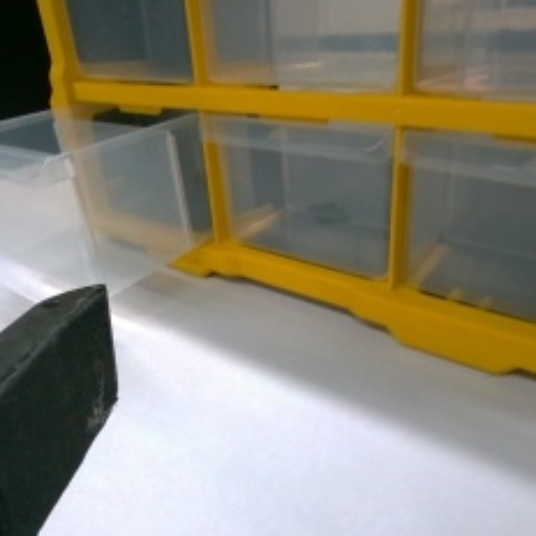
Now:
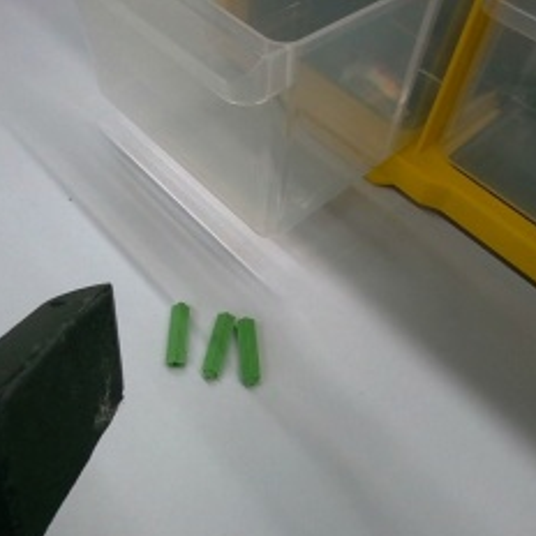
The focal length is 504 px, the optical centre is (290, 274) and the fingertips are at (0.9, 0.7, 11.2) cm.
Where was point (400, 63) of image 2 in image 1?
[163, 179]
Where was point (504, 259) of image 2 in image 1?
[298, 295]
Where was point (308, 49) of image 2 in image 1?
[77, 157]
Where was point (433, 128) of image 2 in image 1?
[219, 226]
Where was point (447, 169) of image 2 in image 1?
[239, 248]
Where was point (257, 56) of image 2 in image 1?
[43, 162]
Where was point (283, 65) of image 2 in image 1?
[62, 164]
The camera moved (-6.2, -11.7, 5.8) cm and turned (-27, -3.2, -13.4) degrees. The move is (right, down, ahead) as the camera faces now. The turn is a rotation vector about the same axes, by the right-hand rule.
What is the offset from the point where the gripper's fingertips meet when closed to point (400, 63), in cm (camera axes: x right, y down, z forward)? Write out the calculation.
Same point in image 1: (163, 179)
Lens distortion: small
Corrected for the turn = (163, 179) rotated by (27, 3.2, 13.4) degrees = (228, -143)
Parallax in y = -143 - 63 = -206 px
Pixels from centre = -143 - 274 = -417 px
Depth = (focal length * move down - pixels from centre * move ahead) / parallax = (504 * (-11.7) - (-417) * 5.8) / (-206) = (-5896.8 - (-2418.6)) / (-206) = -3478.2 / (-206) = 16.9 cm
Right of the camera = (x - centre x) * depth / focal length = (400 - 290) * 16.9 / 504 = 3.7 cm
Down from the camera = (y - centre y) * depth / focal length = (63 - 274) * 16.9 / 504 = -7.1 cm
From the fingertips = (right, down, depth) - fingertips = (3.7, -7.1, 16.9) - (0.9, 0.7, 11.2) = (2.8, -7.8, 5.7) cm
Between the fingers? no
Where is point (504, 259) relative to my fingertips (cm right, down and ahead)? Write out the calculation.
Same point in image 1: (298, 295)
Lens distortion: small
Corrected for the turn = (298, 295) rotated by (27, 3.2, 13.4) degrees = (353, 50)
Parallax in y = 50 - 259 = -209 px
Pixels from centre = 50 - 274 = -224 px
Depth = (focal length * move down - pixels from centre * move ahead) / parallax = (504 * (-11.7) - (-224) * 5.8) / (-209) = (-5896.8 - (-1299.2)) / (-209) = -4597.6 / (-209) = 22.0 cm
Right of the camera = (x - centre x) * depth / focal length = (504 - 290) * 22.0 / 504 = 9.3 cm
Down from the camera = (y - centre y) * depth / focal length = (259 - 274) * 22.0 / 504 = -0.7 cm
From the fingertips = (right, down, depth) - fingertips = (9.3, -0.7, 22.0) - (0.9, 0.7, 11.2) = (8.4, -1.4, 10.8) cm
Between the fingers? no
